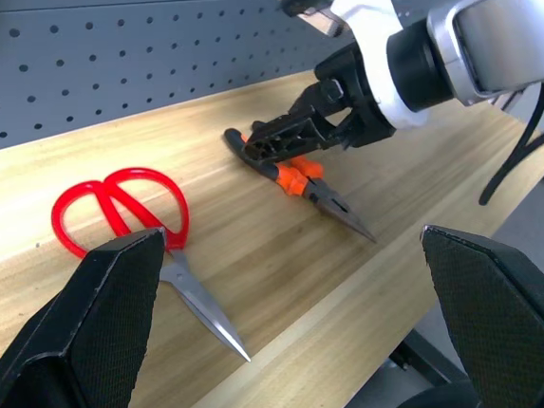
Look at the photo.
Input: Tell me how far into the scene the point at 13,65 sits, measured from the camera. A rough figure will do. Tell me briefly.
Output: Approximately 24cm.
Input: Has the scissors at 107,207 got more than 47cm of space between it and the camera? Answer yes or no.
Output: No
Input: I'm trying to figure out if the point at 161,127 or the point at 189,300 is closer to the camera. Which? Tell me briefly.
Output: The point at 189,300 is the nearer one.
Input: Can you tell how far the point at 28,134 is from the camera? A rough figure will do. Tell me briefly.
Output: Estimated at 28cm.
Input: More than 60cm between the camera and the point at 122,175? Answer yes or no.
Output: No
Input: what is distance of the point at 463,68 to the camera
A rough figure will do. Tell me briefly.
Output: 18cm from the camera.
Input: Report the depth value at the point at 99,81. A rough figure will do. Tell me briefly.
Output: Estimated at 30cm.
